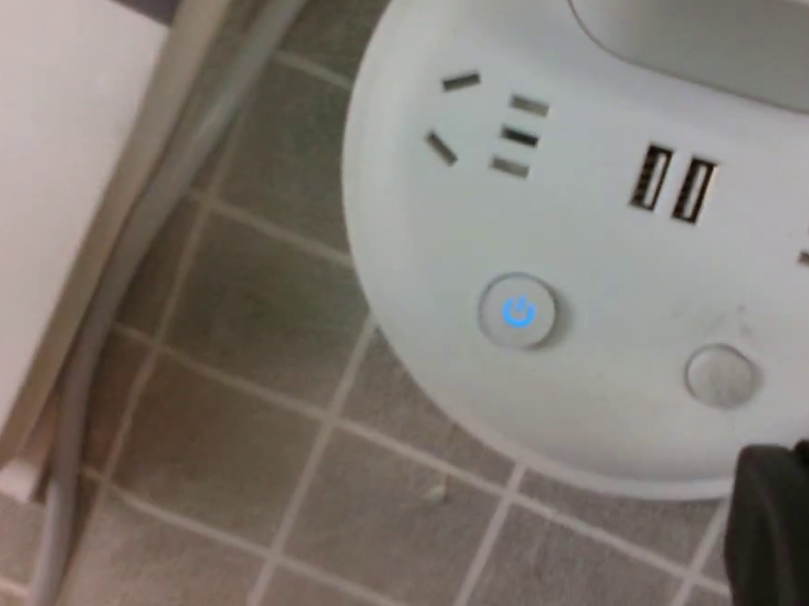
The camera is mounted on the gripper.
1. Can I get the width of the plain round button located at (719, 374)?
1.5 cm
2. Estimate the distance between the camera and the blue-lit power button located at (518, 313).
16.9 cm
